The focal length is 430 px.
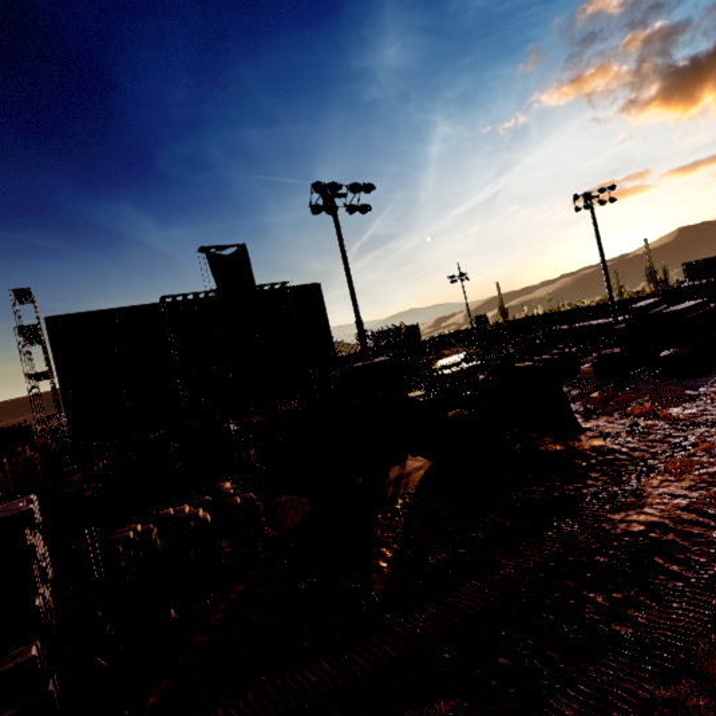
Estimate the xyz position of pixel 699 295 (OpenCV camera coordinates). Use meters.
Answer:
(39.09, -7.42, 47.13)

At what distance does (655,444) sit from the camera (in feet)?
41.7

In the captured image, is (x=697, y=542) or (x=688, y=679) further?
(x=697, y=542)

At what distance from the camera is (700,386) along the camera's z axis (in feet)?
57.0

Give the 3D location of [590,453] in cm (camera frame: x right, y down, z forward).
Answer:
(698, 275, 1270)

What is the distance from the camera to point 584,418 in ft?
55.9

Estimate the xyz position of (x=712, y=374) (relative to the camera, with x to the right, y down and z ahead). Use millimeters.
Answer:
(15973, 621, 18724)

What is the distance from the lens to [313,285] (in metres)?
45.7

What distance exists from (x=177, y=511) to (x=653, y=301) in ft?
85.0

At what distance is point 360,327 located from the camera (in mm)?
17517

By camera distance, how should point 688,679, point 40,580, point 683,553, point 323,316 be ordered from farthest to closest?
point 323,316
point 40,580
point 683,553
point 688,679

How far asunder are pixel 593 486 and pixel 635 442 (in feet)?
10.7

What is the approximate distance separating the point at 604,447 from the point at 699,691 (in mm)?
8326

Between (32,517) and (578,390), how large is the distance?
21.1 metres

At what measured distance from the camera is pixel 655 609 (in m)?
6.71

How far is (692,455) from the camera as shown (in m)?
11.4

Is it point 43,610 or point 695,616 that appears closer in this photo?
point 695,616

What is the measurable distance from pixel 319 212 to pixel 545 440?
12.0m

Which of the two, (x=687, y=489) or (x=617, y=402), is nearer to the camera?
(x=687, y=489)

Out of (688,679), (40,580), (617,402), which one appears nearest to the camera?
(688,679)

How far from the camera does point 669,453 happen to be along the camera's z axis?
11.8m

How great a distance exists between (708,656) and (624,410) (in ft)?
42.1

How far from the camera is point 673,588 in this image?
6.99 meters
